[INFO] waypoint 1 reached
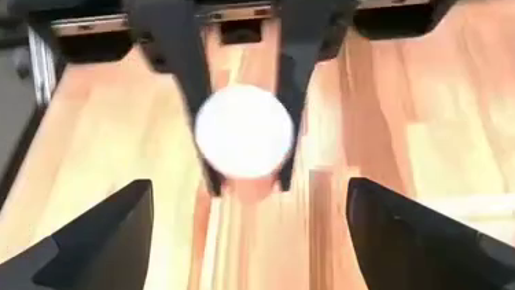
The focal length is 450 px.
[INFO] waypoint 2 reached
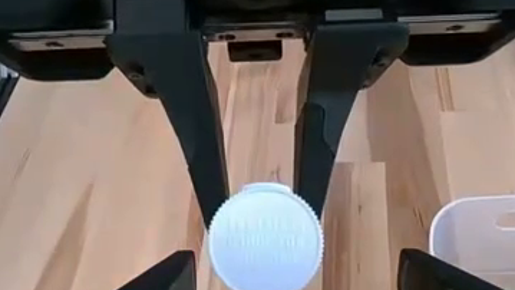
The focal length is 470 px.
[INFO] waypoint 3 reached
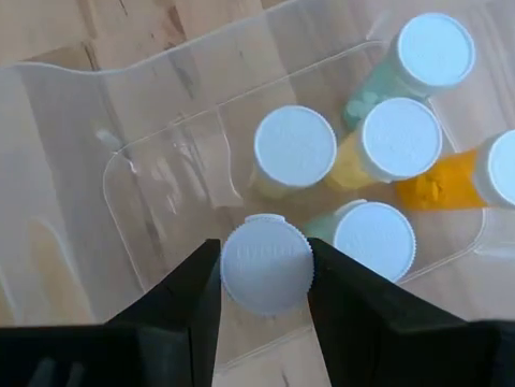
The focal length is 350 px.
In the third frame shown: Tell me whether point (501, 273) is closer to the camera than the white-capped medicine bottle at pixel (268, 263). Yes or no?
No.
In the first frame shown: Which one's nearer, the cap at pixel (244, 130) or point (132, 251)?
Point (132, 251).
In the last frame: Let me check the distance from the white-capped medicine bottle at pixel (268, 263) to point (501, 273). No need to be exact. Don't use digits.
Fifteen centimetres.
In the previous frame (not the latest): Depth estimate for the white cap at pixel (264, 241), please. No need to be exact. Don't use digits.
Ten centimetres.
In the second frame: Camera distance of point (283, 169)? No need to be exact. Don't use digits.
Thirty-six centimetres.
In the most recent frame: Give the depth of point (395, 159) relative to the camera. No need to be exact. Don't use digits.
Eleven centimetres.
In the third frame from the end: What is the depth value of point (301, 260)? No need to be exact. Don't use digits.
Thirty-six centimetres.
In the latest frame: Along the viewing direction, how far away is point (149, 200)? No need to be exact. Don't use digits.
Seventeen centimetres.
